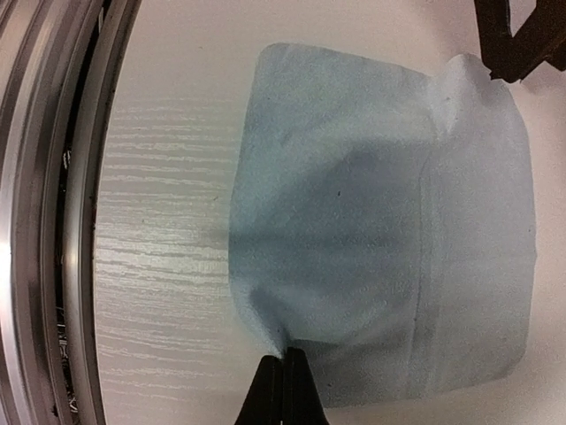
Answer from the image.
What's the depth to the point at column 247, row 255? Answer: ~9.8 cm
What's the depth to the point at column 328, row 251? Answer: ~9.9 cm
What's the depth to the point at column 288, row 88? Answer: ~10.4 cm
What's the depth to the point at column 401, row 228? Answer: ~10.1 cm
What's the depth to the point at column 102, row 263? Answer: ~9.5 cm
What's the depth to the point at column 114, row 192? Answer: ~9.8 cm
